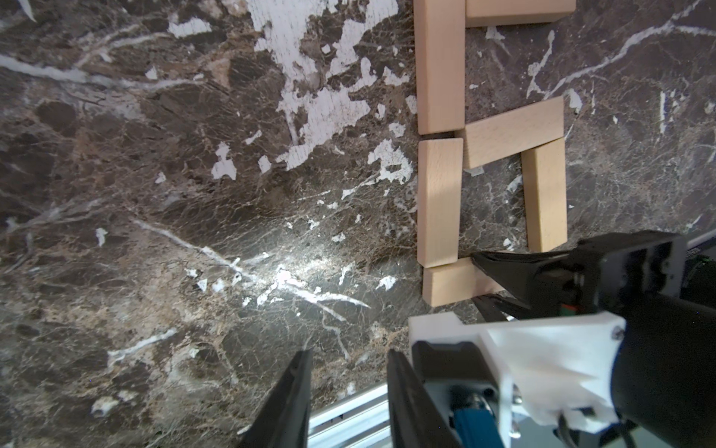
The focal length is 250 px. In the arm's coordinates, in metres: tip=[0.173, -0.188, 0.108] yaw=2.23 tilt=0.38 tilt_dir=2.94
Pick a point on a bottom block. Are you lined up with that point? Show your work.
Bottom block: at (449, 286)
Spot straight below the gripper: (312, 267)
Offset right in the picture: about 0.109 m
Offset up in the picture: about -0.023 m
Picture right, in the arm's axes = (cos(yaw), sin(yaw)) = (cos(2.23), sin(2.23)) = (-0.612, 0.790)
Picture up, in the arm's axes = (-sin(yaw), cos(yaw)) = (-0.790, -0.612)
Move = offset right * picture right + offset up * picture up = 0.109 * (-0.612, 0.790) + (-0.023) * (-0.790, -0.612) = (-0.049, 0.100) m
New position = tip + move = (0.173, -0.188) + (-0.049, 0.100) = (0.124, -0.088) m
Distance to move = sqrt((-0.049)^2 + 0.100^2) = 0.111 m
Lined up (within 0.02 m)? 0.111 >= 0.02, so no
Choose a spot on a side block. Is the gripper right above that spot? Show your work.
Side block: at (545, 194)
Spot straight below the gripper: (312, 267)
Offset right in the picture: about 0.192 m
Offset up in the picture: about 0.046 m
Picture right, in the arm's axes = (cos(yaw), sin(yaw)) = (cos(2.23), sin(2.23)) = (-0.612, 0.790)
Picture up, in the arm's axes = (-sin(yaw), cos(yaw)) = (-0.790, -0.612)
Move = offset right * picture right + offset up * picture up = 0.192 * (-0.612, 0.790) + 0.046 * (-0.790, -0.612) = (-0.154, 0.124) m
New position = tip + move = (0.173, -0.188) + (-0.154, 0.124) = (0.019, -0.064) m
Distance to move = sqrt((-0.154)^2 + 0.124^2) = 0.198 m
Lined up (within 0.02 m)? 0.198 >= 0.02, so no
